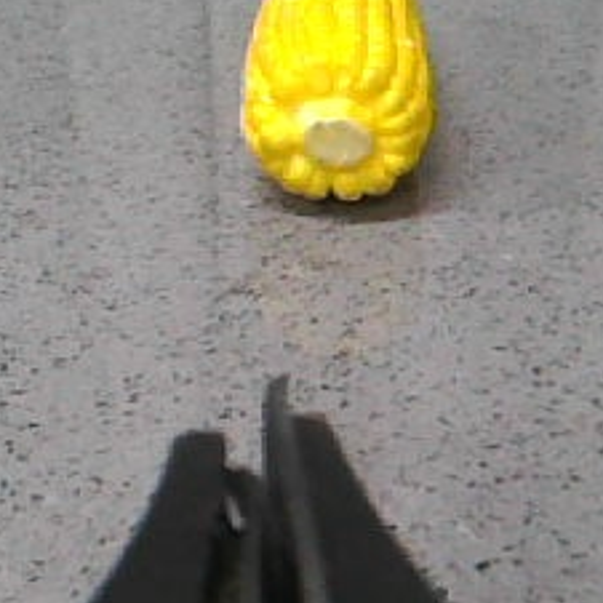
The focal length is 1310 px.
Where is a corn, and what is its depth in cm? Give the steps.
Pixel: (337, 60)
Opposite edges: (246, 64), (433, 64)
Apparent size = 433 - 246 = 187 px
True size ≈ 5.0 cm
Distance = focal length * true size / apparent size = 1310 * 5.0 / 187 = 35.0 cm
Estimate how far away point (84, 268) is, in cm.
32.8
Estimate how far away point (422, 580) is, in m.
0.087
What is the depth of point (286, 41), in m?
0.349
